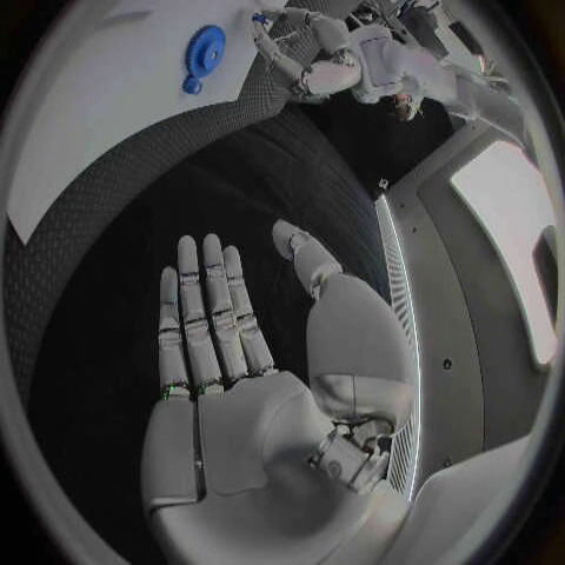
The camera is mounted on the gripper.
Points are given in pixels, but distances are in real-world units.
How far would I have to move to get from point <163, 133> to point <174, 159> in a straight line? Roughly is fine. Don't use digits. six centimetres
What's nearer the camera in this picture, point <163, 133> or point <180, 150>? point <163, 133>
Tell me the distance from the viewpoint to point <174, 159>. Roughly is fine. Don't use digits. twenty-one centimetres
